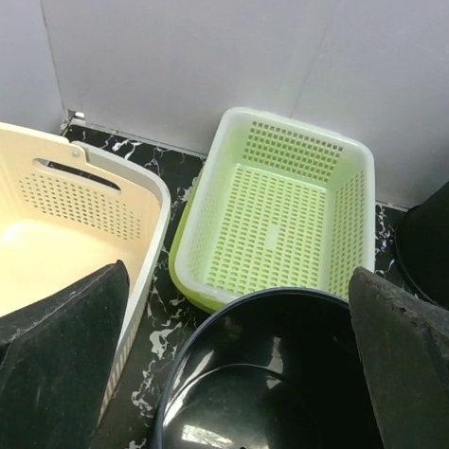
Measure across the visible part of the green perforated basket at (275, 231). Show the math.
Real size ≈ 26.9 cm
Edges: (192, 197), (373, 251)
Size in the image = √((373 − 192)² + (251 − 197)²) = 189 px
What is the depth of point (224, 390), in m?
0.55
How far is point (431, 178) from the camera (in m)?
0.75
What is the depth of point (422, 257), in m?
0.67
